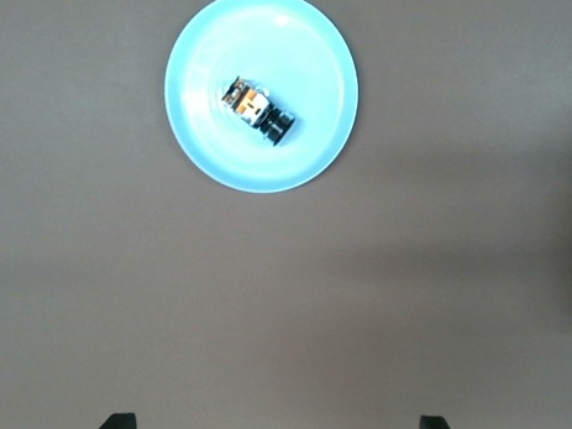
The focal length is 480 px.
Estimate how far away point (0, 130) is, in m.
0.49
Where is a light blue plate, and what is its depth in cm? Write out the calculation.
Position in the image: (267, 36)
Endpoints: (164, 91), (357, 91)
Size in pixels = 357 - 164 = 193 px
Actual size: about 18.5 cm
Depth = focal length * actual size / size in pixels = 480 * 18.5 / 193 = 46.0 cm
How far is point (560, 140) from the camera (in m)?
0.48
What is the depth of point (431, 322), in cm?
53.6
